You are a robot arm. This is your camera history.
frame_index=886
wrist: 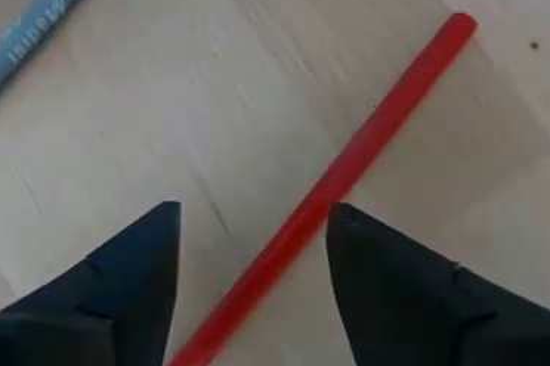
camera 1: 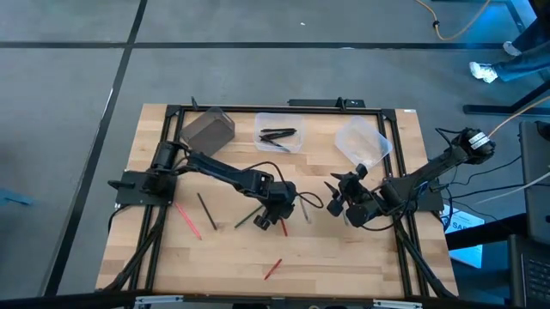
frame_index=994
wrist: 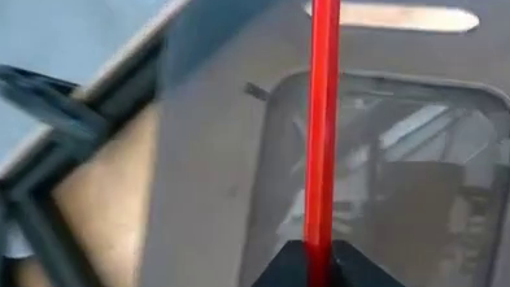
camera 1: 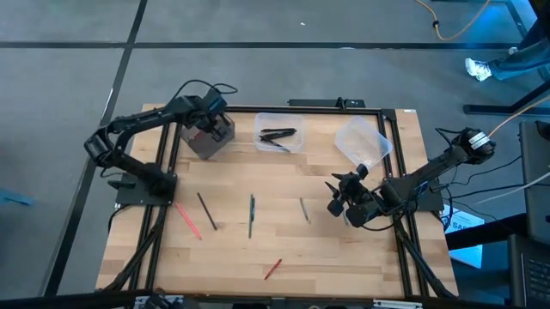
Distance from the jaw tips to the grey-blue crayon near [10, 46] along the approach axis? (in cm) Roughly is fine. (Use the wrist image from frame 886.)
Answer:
4
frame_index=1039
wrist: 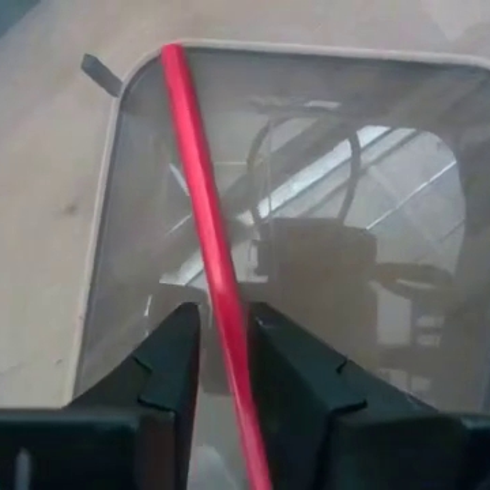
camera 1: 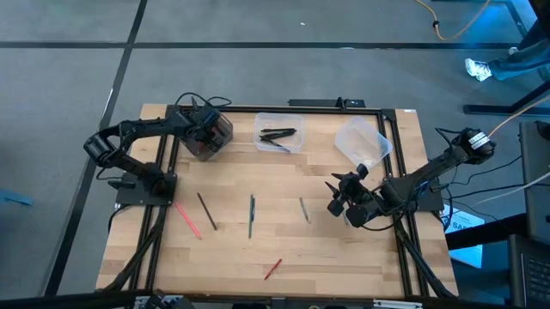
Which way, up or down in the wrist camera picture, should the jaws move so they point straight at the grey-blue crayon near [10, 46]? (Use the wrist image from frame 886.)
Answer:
up
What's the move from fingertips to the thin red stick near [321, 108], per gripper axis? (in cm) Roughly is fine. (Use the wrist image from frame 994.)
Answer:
left 0, up 4, back 0
